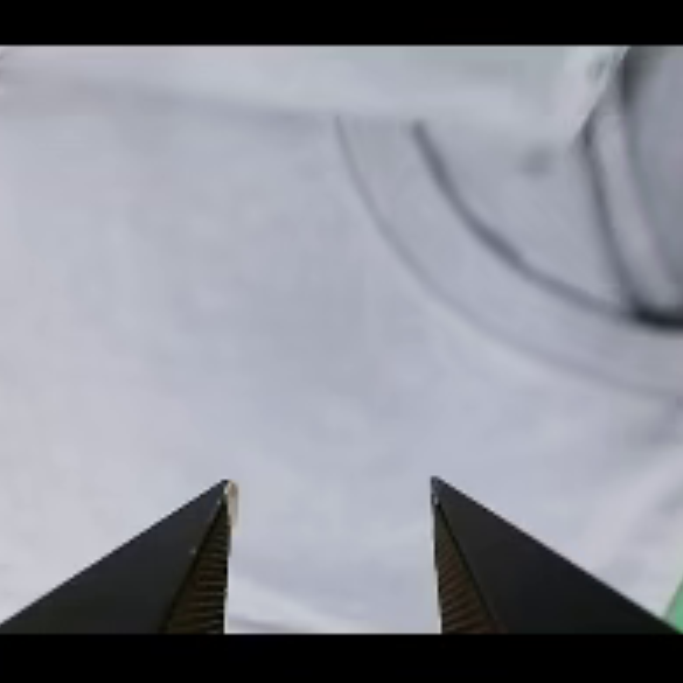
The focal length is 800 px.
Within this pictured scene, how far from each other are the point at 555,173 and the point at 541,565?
0.523 feet

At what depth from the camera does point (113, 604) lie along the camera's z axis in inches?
4.22

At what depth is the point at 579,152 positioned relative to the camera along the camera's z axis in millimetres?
252

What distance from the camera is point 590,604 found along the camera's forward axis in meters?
0.115

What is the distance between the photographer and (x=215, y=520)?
0.142 m

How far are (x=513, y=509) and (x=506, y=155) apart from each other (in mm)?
129

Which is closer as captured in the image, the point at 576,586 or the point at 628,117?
the point at 576,586

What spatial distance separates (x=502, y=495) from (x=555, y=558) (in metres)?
0.171

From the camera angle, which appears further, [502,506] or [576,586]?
[502,506]

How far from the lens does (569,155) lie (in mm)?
254

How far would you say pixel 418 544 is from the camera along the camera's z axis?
0.315 meters

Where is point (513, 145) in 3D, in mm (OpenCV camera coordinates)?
(52, -60, 255)

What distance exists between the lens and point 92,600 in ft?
0.353

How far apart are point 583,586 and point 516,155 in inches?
6.54

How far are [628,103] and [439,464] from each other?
135mm

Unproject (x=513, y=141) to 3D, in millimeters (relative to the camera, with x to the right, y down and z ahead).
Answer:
(52, -61, 254)

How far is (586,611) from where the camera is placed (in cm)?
11.3

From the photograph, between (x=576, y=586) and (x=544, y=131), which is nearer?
(x=576, y=586)

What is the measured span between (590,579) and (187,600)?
0.063 m

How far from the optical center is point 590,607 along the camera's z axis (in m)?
0.114

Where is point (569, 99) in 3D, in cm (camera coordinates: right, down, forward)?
(6.6, -7.0, 24.4)
